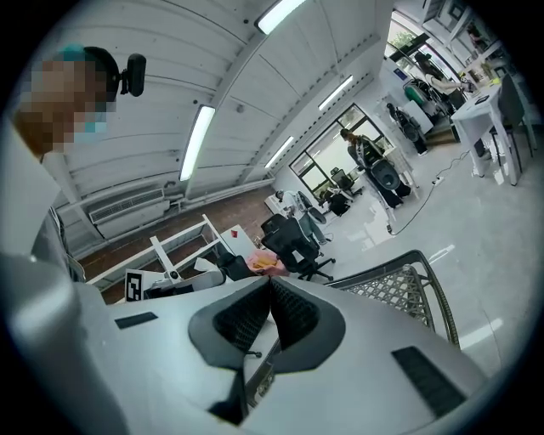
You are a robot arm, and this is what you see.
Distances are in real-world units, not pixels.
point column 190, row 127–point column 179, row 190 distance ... 1.5 metres
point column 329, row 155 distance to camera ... 4.3 metres
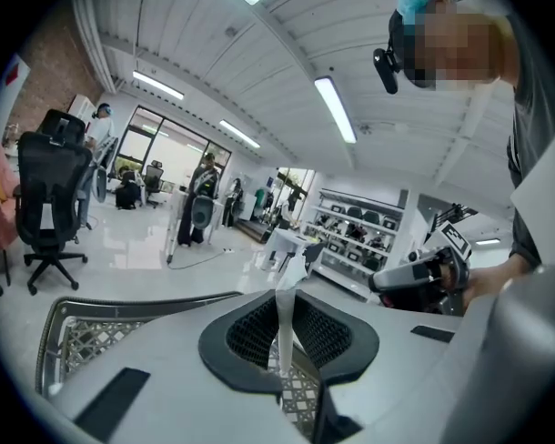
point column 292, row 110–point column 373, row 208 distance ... 2.5 metres
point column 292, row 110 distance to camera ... 2.1 metres
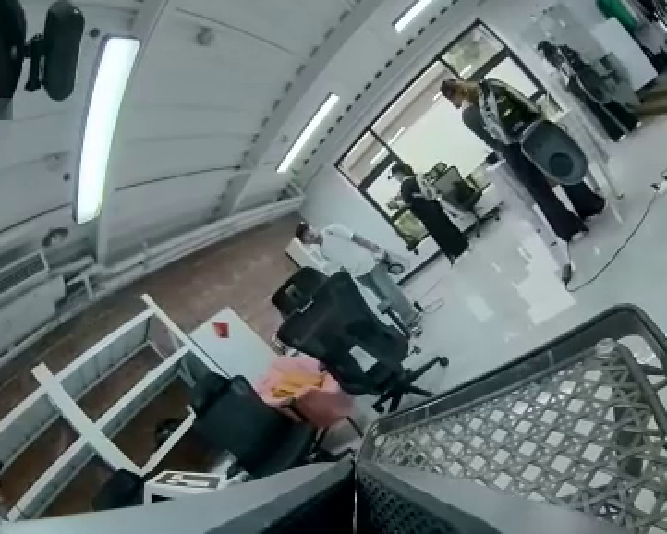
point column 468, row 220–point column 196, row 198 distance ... 3.7 metres
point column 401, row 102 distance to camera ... 4.5 metres
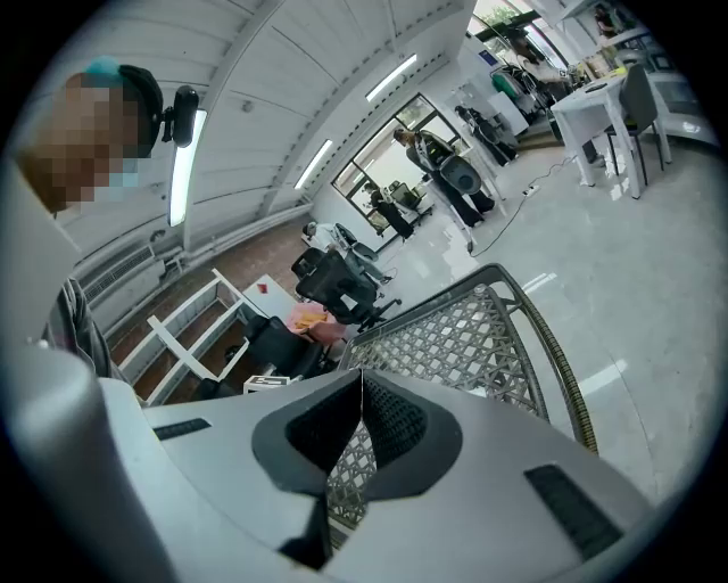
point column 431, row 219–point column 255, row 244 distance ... 3.8 metres
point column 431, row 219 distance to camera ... 3.5 metres
